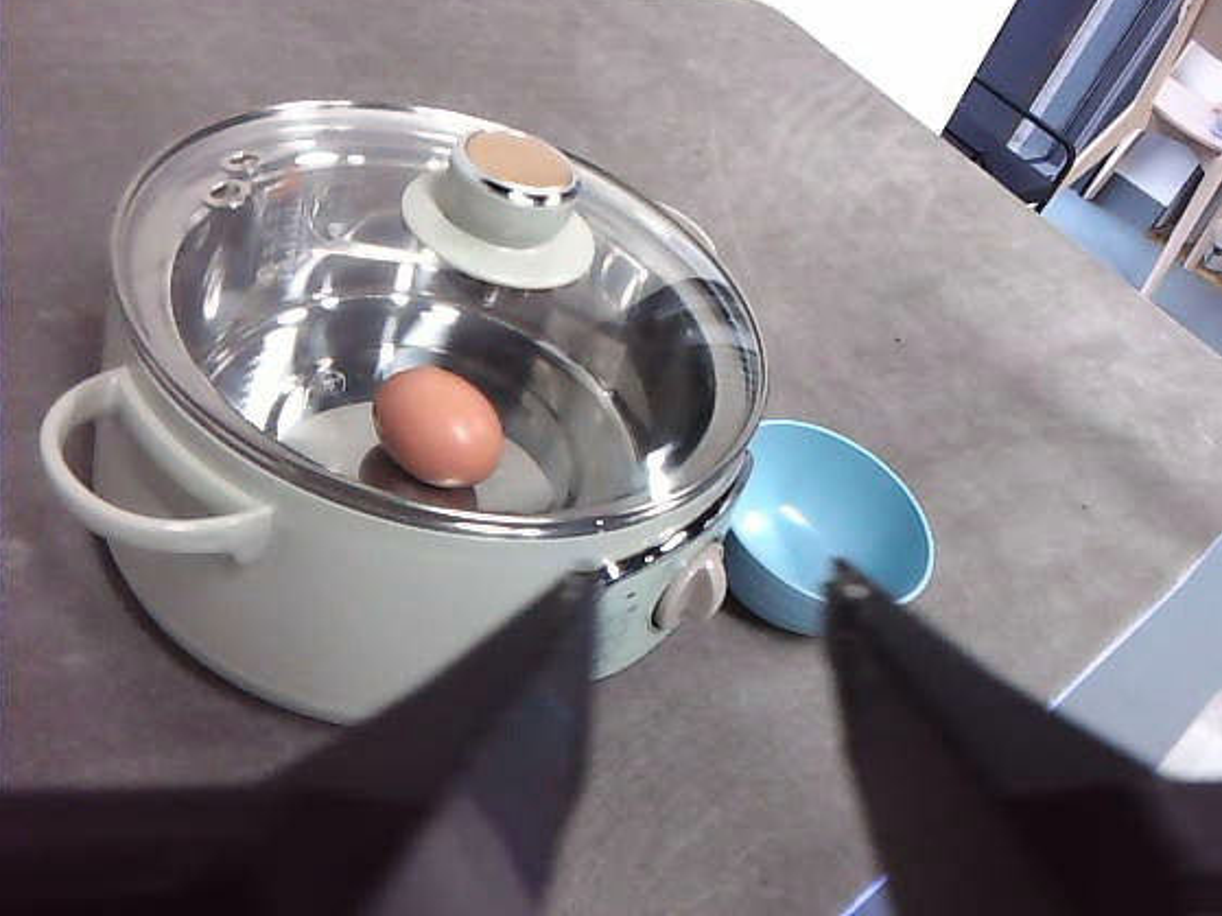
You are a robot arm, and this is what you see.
The brown egg near 440,427 is at a depth of 38.9cm.
From the image, the width of the steamer near 390,521 is estimated at 20.5cm.
From where the picture was taken, the plate near 823,521 is about 52.7cm away.
A gripper closing on the brown egg near 440,427 needs an opening of about 5.5cm.
Taking depth into account, the brown egg near 440,427 and the plate near 823,521 are 22.2cm apart.
